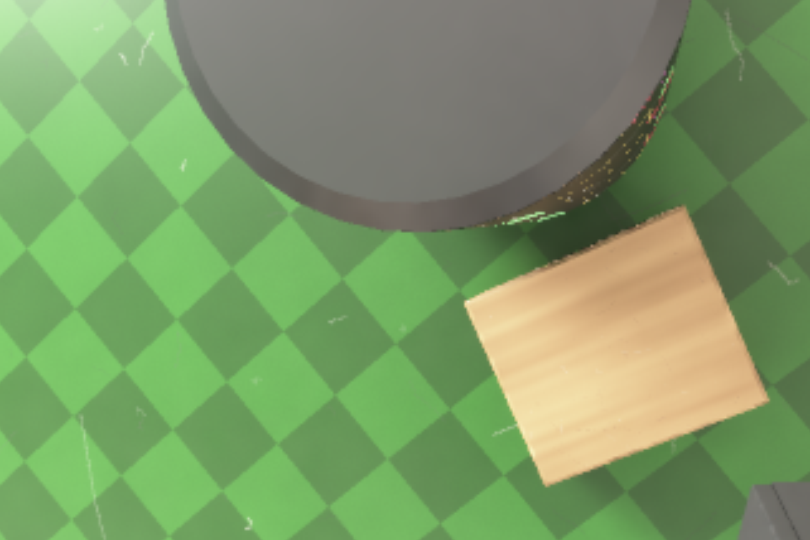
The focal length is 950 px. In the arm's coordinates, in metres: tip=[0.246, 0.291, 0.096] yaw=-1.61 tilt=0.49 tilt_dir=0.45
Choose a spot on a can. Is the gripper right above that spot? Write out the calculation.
Can: pixel (432, 26)
Spot straight below the gripper: (483, 347)
Error right in the picture ≈ 0.006 m, after correcting for the viewing angle (in raw pixels, the point is left of the landing spot)
Error up in the picture ≈ 0.055 m
Picture right, in the arm's axes = (cos(yaw), sin(yaw)) = (cos(-1.61), sin(-1.61)) = (-0.039, -0.999)
Picture up, in the arm's axes = (-sin(yaw), cos(yaw)) = (0.999, -0.039)
Move = error right · picture right + error up · picture up = 0.006 · (-0.039, -0.999) + 0.055 · (0.999, -0.039) = (0.055, -0.008) m
Goal = tip + move = (0.246, 0.291) + (0.055, -0.008) = (0.301, 0.283) m
Distance to move = √(0.055² + (-0.008)²) = 0.056 m
Lined up (within 0.02 m)? 0.056 ≥ 0.02, so no
